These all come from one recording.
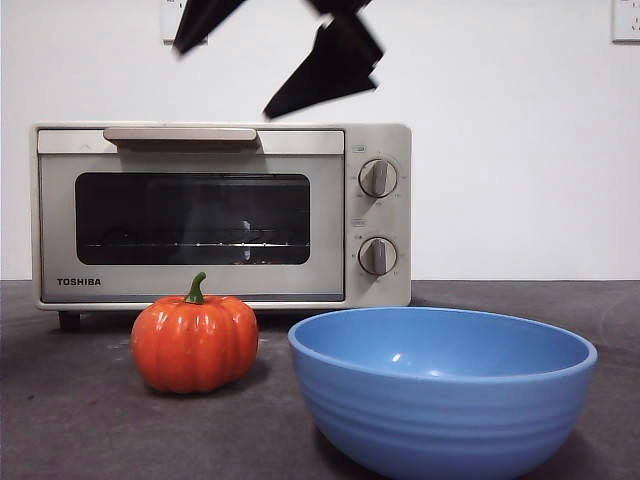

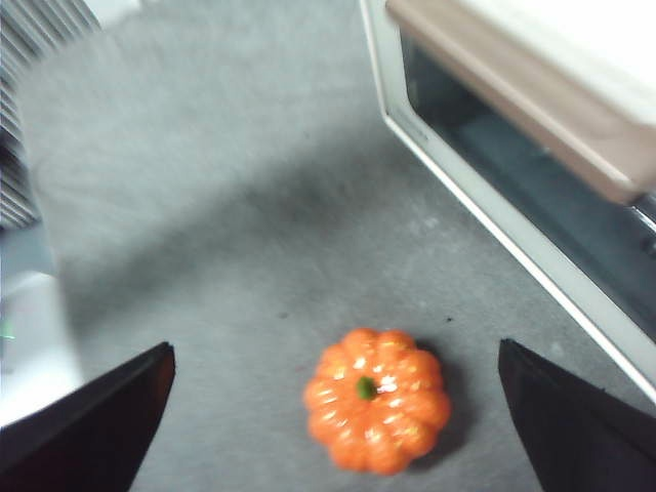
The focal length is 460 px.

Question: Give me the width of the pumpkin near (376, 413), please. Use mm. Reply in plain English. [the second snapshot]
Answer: That'd be about 82 mm.

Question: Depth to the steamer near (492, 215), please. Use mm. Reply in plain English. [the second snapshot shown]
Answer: That's 312 mm.

